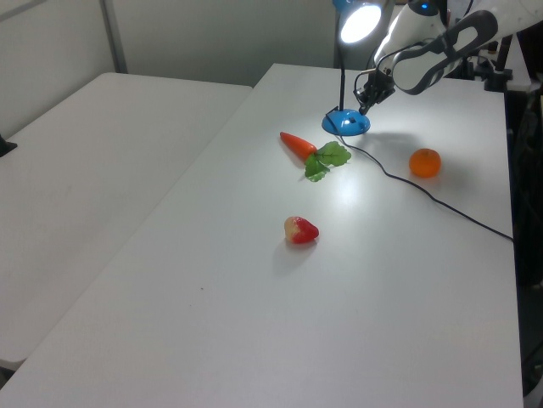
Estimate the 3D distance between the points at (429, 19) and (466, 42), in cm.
15.2
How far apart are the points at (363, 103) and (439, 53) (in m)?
0.342
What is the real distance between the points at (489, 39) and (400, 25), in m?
0.229
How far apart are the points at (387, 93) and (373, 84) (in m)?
0.094
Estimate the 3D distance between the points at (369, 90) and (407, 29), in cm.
21.2
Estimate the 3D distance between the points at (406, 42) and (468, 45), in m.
0.192
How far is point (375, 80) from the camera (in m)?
1.306
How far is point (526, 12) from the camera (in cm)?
95.1
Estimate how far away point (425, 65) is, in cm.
108.7
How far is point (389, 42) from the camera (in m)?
1.216
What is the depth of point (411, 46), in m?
1.189
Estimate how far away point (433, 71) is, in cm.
108.5
